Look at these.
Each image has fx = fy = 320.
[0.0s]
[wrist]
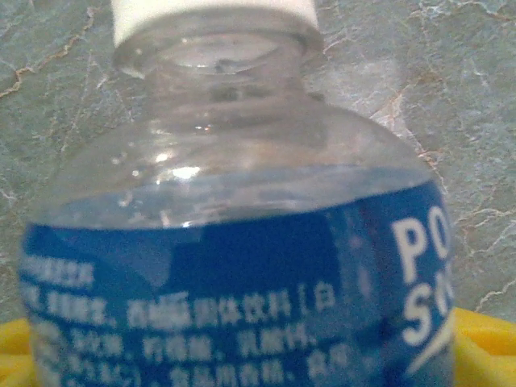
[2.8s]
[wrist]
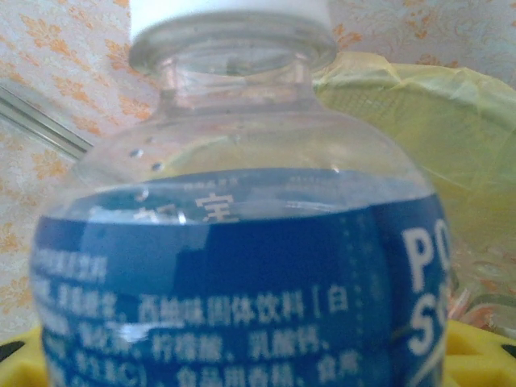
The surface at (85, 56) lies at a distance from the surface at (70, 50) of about 0.02 m.
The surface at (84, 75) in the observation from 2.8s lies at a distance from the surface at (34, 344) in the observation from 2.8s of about 0.42 m.
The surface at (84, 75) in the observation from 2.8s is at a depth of 0.40 m.
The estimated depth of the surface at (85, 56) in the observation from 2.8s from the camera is 0.36 m.
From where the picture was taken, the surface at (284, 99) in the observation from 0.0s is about 0.08 m away.
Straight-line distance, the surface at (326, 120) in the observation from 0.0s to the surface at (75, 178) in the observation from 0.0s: 0.07 m.
